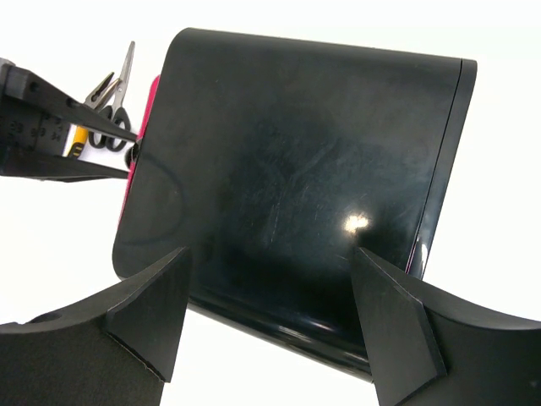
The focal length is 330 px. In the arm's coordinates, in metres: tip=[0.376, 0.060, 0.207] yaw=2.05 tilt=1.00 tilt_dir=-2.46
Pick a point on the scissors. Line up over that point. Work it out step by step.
Scissors: pixel (113, 112)
Where the gripper would land: (290, 253)
Error right in the picture ≈ -0.296 m
Error up in the picture ≈ 0.188 m
Picture right, in the arm's axes = (cos(yaw), sin(yaw)) = (cos(2.05), sin(2.05)) = (-0.461, 0.887)
Picture up, in the arm's axes = (-sin(yaw), cos(yaw)) = (-0.887, -0.461)
Move = error right * picture right + error up * picture up = -0.296 * (-0.461, 0.887) + 0.188 * (-0.887, -0.461) = (-0.030, -0.349) m
New position = tip + move = (0.376, 0.060) + (-0.030, -0.349) = (0.346, -0.289) m
Distance to move = sqrt((-0.030)^2 + (-0.349)^2) = 0.350 m
Lined up already (within 0.02 m)? 0.350 >= 0.02, so no
